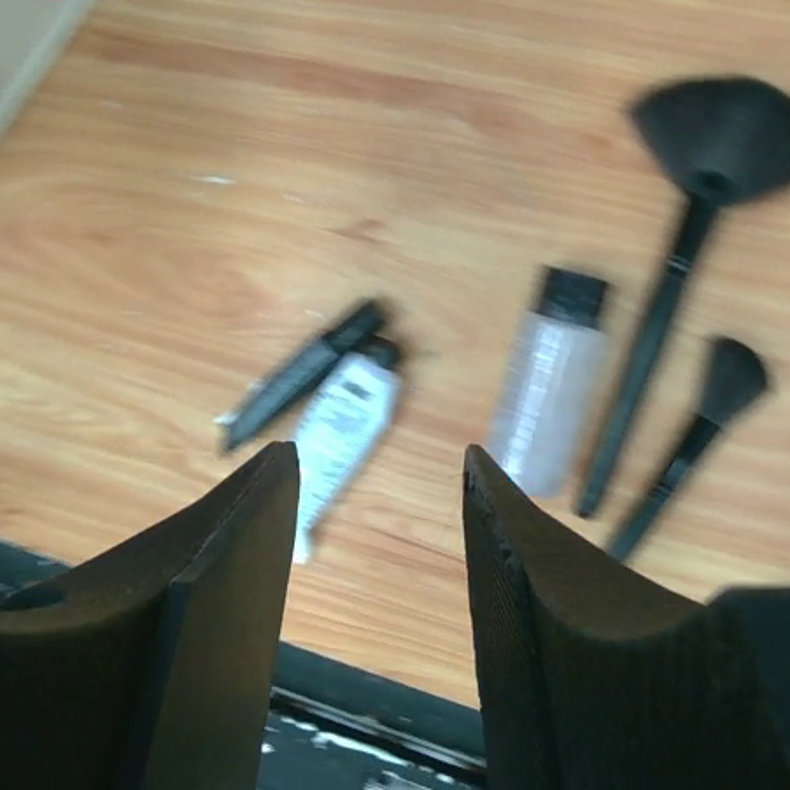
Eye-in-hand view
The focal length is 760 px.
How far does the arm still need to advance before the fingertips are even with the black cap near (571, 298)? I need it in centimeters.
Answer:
13.1 centimeters
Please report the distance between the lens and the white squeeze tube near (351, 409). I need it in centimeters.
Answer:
33.5 centimeters
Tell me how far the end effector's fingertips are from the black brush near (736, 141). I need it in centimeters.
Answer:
22.8 centimeters
